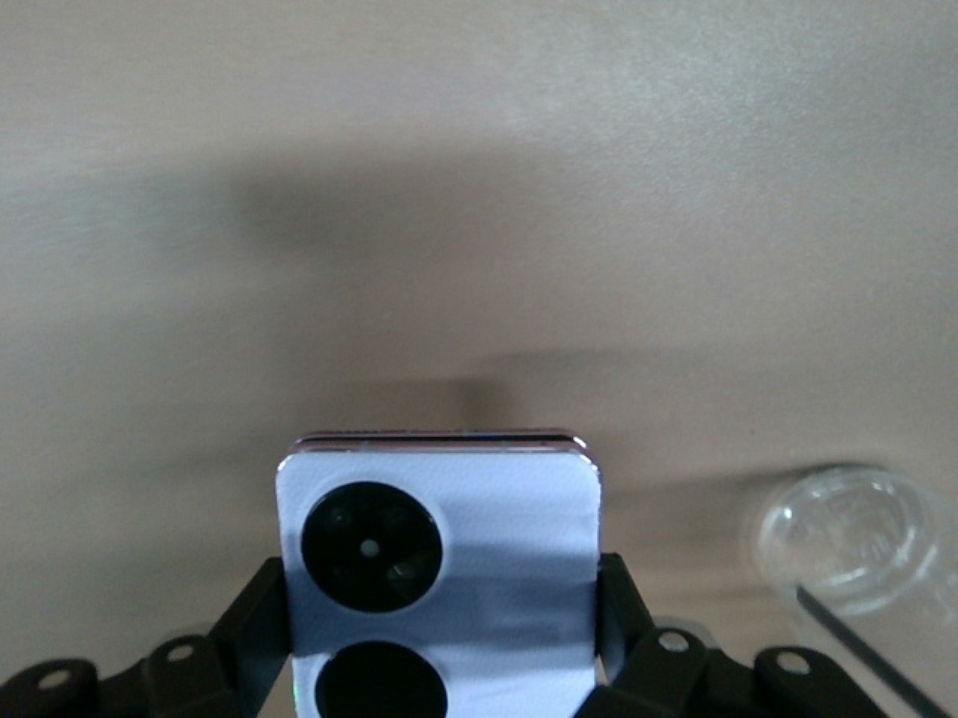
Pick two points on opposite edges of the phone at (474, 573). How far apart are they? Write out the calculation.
Real size ~ 7.2 cm
Edge pixels: (286, 573), (596, 573)
Apparent size = 596 - 286 = 310 px
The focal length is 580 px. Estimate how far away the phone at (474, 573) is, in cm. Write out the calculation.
Depth = focal length * real size / apparent size = 580 * 7.2 / 310 = 13.5 cm
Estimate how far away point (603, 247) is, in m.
0.184
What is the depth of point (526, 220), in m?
0.182
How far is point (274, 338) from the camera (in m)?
0.196
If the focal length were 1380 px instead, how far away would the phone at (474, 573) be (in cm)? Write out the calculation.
Depth = focal length * real size / apparent size = 1380 * 7.2 / 310 = 32.1 cm
